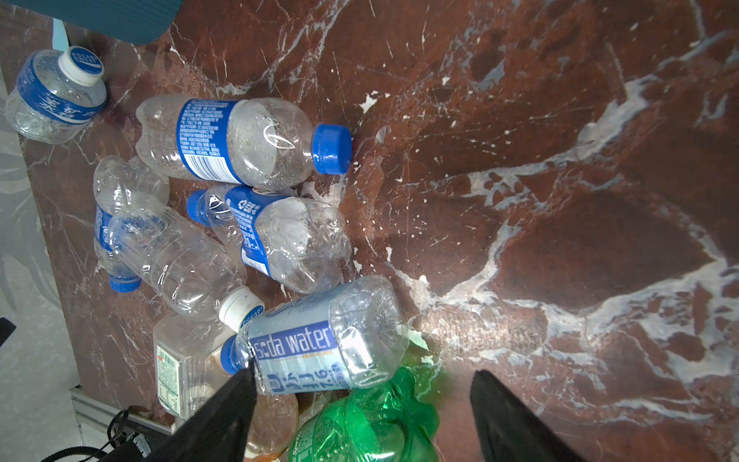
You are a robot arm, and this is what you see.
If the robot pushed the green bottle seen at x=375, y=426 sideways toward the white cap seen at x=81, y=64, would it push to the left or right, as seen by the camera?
left
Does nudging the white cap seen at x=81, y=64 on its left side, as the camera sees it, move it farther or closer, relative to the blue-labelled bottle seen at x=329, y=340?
closer
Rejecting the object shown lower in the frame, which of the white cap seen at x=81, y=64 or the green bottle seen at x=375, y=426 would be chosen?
the white cap
